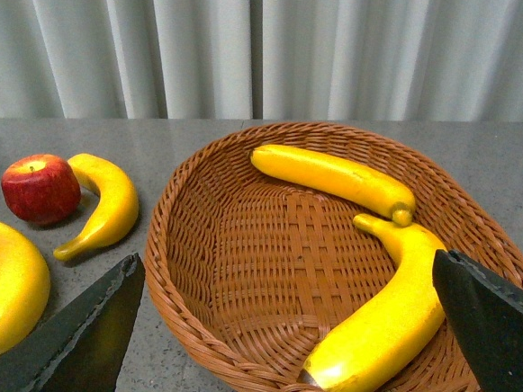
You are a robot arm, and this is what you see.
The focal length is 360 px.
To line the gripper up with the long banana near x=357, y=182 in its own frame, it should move 9.9 cm to the right and 11.0 cm down.
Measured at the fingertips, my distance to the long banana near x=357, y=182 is 27.5 cm.
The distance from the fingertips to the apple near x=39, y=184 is 32.4 cm.
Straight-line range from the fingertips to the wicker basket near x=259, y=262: 21.8 cm.
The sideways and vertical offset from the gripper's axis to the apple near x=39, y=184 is 21.2 cm to the left and 10.7 cm down.
